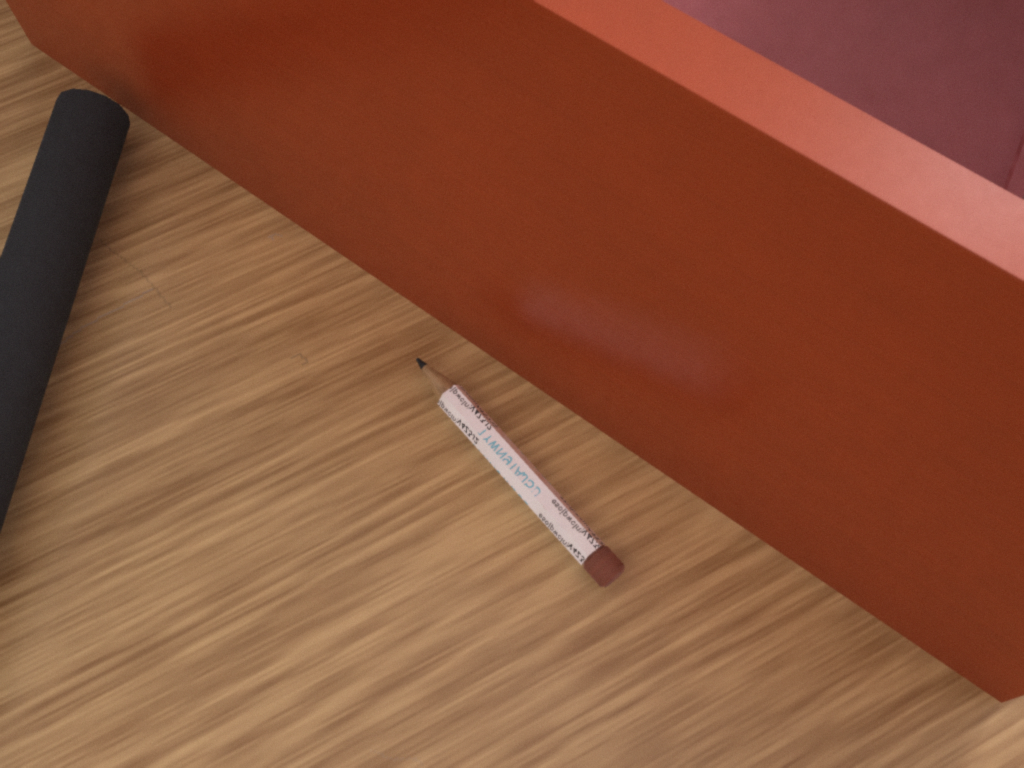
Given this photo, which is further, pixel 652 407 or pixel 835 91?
pixel 835 91

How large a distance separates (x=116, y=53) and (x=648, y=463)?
0.219 m

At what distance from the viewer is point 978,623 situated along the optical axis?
0.283 metres

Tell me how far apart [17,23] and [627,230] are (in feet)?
0.965

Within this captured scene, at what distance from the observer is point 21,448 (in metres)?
0.332

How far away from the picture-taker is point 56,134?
365 millimetres

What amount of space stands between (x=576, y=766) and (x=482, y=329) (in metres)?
0.132

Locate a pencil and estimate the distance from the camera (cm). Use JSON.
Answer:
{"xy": [525, 478], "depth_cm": 33.2}

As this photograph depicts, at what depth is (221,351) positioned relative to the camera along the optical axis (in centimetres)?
36.0

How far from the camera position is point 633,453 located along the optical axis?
34.5 cm

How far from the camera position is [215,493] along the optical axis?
0.340 meters

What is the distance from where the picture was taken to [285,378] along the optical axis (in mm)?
356

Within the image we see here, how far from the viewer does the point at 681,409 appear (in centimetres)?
29.6

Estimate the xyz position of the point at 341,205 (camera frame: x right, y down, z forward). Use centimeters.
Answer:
(-5.3, -5.5, 33.9)

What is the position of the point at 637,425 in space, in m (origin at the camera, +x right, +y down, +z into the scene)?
(0.037, 0.012, 0.325)

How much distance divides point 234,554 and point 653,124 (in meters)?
0.196

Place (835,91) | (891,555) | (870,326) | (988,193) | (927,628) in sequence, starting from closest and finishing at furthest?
(988,193), (870,326), (891,555), (927,628), (835,91)

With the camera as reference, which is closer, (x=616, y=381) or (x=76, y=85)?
(x=616, y=381)
